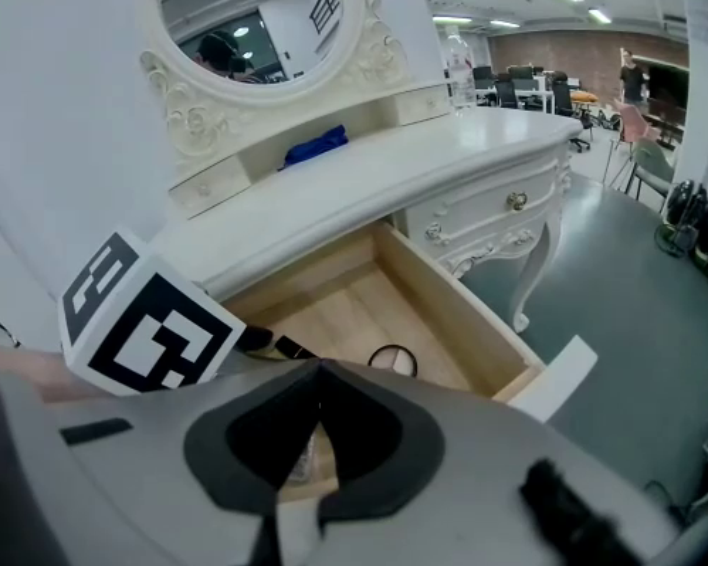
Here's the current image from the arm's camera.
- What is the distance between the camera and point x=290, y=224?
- 21.2 centimetres
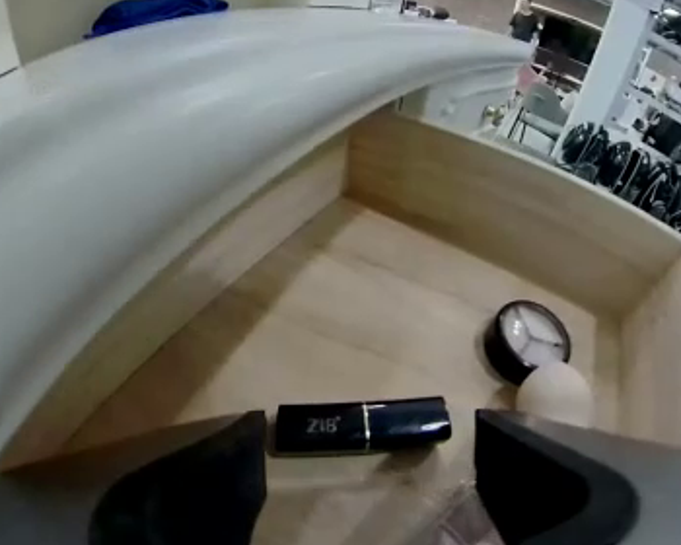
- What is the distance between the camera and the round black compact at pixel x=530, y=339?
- 14.3 centimetres
